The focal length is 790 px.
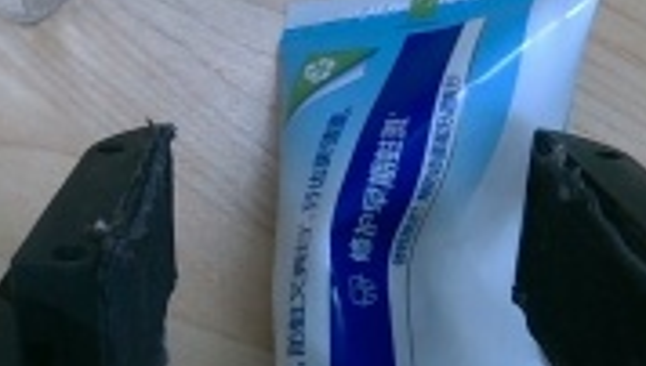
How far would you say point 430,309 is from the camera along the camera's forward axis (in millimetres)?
114

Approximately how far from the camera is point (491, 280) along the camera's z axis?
0.327 feet

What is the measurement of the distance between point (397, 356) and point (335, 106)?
0.041m

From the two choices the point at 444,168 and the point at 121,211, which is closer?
the point at 121,211

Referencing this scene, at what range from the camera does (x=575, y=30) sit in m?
0.105

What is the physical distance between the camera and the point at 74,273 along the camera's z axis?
7.0 cm

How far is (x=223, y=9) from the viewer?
0.150 m

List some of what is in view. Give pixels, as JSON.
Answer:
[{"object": "toothpaste tube", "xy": [426, 273]}]

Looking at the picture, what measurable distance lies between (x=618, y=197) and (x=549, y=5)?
37 mm

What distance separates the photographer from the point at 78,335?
2.81 inches

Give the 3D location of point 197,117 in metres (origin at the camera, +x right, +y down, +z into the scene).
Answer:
(-0.023, -0.012, 0.144)

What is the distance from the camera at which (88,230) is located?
0.077m

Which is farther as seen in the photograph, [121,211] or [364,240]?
[364,240]

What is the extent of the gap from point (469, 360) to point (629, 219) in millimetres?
36

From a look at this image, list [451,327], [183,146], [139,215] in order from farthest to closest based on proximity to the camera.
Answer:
[183,146] > [451,327] > [139,215]

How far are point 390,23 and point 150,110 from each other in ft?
0.150

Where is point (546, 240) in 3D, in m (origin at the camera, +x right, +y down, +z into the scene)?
(0.026, 0.007, 0.094)

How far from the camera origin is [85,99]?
140mm
